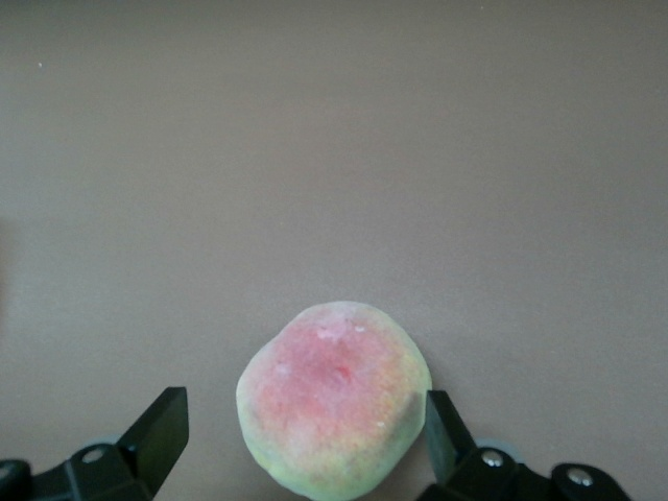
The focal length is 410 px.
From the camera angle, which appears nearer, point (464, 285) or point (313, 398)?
point (313, 398)

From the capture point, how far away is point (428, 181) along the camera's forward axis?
234 mm

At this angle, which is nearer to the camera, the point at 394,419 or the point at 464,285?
the point at 394,419

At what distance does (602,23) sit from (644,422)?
0.762 feet

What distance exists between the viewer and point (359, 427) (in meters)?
0.135

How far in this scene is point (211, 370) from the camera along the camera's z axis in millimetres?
219

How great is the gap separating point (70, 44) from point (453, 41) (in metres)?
0.327

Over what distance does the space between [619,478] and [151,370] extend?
0.757 feet

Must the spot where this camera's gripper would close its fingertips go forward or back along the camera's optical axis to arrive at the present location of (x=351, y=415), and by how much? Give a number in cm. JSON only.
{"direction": "back", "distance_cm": 2.8}

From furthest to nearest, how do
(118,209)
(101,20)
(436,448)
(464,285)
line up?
(101,20) > (118,209) > (464,285) > (436,448)

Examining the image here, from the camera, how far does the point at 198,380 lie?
21.8 centimetres

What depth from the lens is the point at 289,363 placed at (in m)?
0.145

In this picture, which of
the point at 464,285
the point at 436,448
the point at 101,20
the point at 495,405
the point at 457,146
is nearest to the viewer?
the point at 436,448

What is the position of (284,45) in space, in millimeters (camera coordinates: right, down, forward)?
(-39, -154, 299)

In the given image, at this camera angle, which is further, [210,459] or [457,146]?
[457,146]

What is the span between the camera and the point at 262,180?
0.847 feet

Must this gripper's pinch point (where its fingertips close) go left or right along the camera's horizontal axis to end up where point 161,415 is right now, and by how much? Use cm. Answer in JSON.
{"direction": "left", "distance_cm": 4.5}

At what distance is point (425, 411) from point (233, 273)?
13.7 centimetres

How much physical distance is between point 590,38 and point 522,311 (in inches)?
7.16

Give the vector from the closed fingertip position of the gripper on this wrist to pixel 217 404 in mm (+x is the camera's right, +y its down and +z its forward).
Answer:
(-52, 20, 47)

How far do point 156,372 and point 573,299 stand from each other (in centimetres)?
22.3

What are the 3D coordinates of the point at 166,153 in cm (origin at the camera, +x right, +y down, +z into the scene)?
(-12.0, -6.9, 28.3)

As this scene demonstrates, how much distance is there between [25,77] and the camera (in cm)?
34.8

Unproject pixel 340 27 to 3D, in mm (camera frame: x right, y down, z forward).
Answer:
(3, -165, 294)

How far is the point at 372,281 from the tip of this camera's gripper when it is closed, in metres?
0.077

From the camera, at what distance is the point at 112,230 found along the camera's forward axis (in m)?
0.268

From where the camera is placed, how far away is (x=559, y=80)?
241 millimetres
